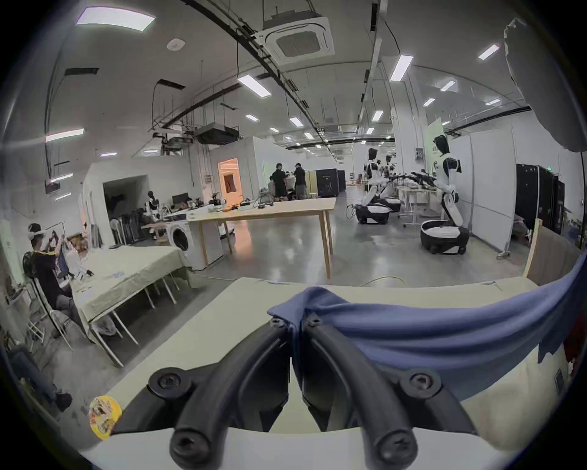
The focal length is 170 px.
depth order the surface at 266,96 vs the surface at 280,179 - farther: the surface at 280,179
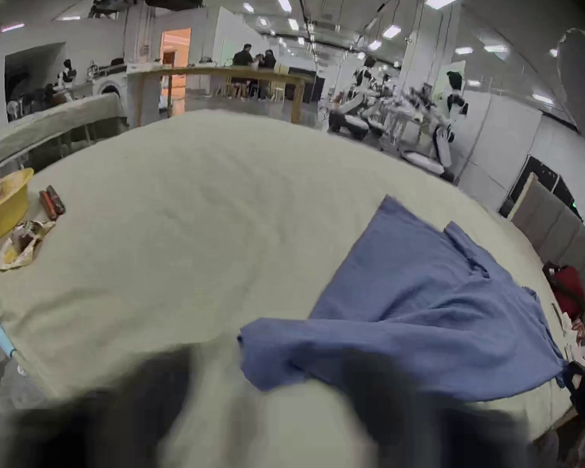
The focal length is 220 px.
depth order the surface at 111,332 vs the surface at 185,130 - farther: the surface at 185,130
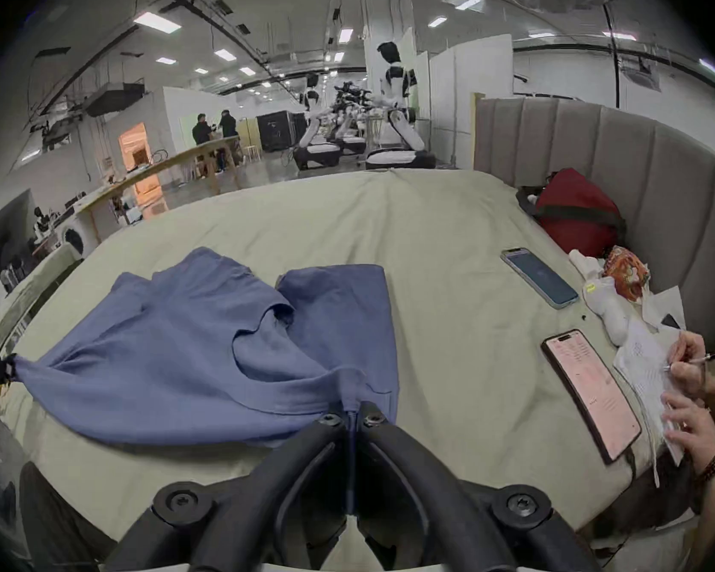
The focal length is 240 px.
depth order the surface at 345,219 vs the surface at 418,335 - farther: the surface at 345,219
